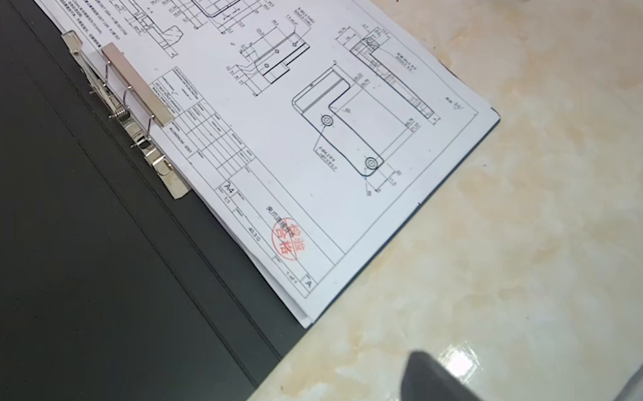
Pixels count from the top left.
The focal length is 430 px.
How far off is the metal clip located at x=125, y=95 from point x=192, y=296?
Roughly 12.4 cm.
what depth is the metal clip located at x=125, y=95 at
Around 25.1 cm.
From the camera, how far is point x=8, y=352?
About 20.2 cm from the camera.
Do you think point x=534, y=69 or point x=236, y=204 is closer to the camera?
Pretty sure it's point x=236, y=204.
